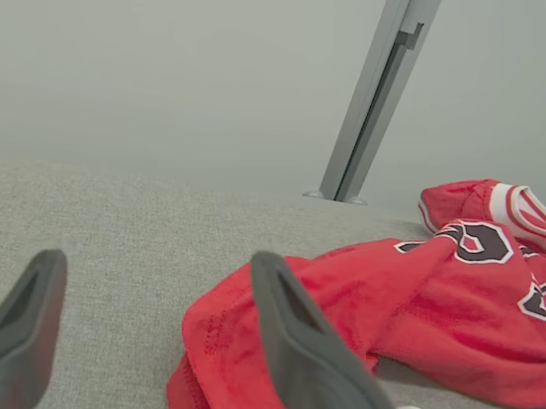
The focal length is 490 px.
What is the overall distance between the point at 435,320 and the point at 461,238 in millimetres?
80

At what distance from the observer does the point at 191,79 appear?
682 mm

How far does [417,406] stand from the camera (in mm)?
254

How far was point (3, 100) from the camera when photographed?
64.9cm

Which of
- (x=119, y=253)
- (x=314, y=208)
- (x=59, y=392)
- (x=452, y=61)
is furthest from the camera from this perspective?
(x=452, y=61)

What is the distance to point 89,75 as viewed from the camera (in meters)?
0.66

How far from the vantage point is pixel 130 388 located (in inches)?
8.35

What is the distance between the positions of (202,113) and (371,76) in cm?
23.9

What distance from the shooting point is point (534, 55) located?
0.74 metres

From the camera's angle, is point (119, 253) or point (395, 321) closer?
point (395, 321)

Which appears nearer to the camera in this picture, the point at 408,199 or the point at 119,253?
the point at 119,253

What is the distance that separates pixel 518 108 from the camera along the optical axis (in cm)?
77.5

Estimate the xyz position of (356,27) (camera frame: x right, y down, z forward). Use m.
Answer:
(0.107, -0.233, 0.686)

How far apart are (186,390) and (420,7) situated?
2.055 ft

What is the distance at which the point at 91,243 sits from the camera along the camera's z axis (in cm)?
30.2

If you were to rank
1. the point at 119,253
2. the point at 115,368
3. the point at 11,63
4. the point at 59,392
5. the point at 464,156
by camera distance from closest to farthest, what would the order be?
the point at 59,392
the point at 115,368
the point at 119,253
the point at 11,63
the point at 464,156

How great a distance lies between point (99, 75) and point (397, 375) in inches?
22.27

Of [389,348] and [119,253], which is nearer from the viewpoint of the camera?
[389,348]

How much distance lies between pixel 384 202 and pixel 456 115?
161mm

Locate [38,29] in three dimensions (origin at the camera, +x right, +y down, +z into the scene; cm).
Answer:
(-31.1, -23.8, 61.5)

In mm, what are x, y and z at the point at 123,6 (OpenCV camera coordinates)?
(-194, -260, 622)

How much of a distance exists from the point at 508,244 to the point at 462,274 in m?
0.06

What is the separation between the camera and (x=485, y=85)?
2.464 feet
